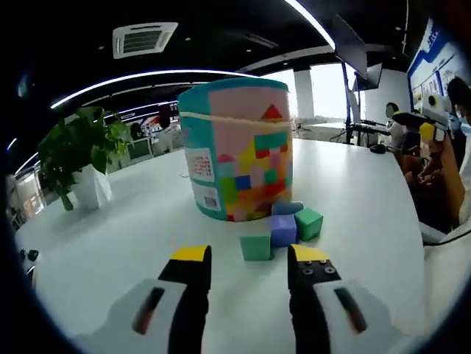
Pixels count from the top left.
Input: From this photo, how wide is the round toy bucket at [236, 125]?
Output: roughly 16.1cm
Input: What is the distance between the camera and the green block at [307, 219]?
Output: roughly 17.4cm
